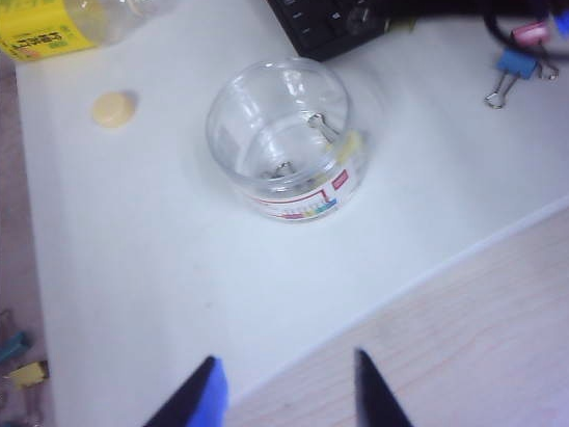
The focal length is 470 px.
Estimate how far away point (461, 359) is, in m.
0.334
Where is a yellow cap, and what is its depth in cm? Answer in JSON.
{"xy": [112, 110], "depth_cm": 41.6}
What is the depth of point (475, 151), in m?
0.341
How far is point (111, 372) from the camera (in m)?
0.321
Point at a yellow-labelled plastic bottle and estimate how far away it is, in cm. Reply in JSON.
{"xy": [59, 16], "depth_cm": 43.2}
